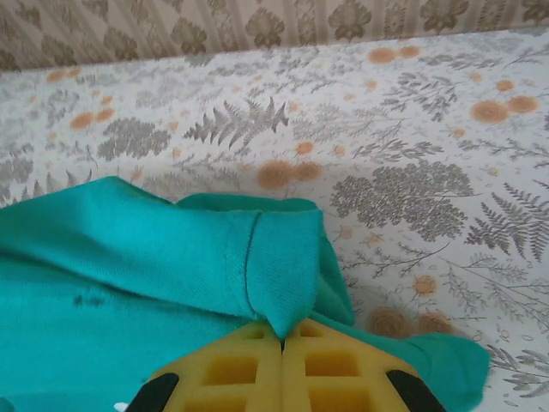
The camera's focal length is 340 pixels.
extra depth of the spot at pixel (275, 151) over the spot at pixel (337, 210): 6 centimeters
dist the spot at pixel (175, 74) to the spot at pixel (0, 141): 32 centimeters
the spot at pixel (467, 59) to the spot at pixel (275, 151) dist: 31 centimeters
the spot at pixel (337, 210) / the spot at pixel (396, 254) distance: 8 centimeters
